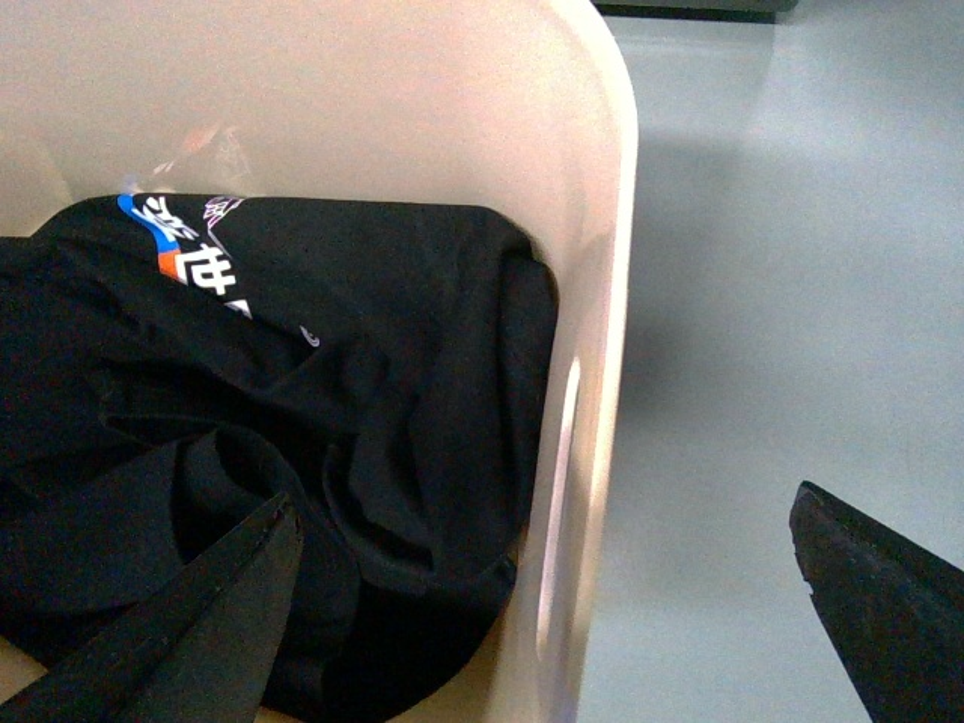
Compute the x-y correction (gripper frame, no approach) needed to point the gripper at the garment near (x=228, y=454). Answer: left by 4.9 in / down by 3.9 in
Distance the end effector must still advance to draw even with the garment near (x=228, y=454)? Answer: roughly 5.5 in
